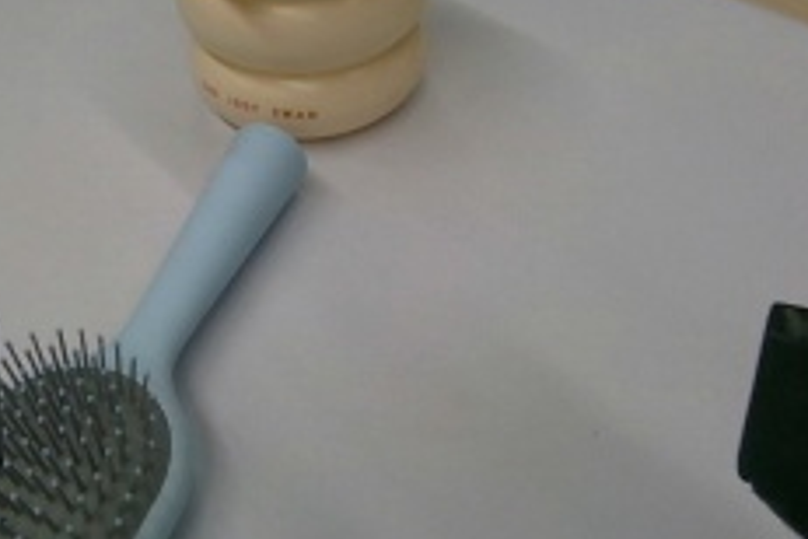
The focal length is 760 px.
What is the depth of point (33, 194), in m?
0.31
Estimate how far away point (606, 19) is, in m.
0.36
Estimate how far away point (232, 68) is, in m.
0.30
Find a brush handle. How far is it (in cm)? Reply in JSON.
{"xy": [260, 173], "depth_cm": 27.6}
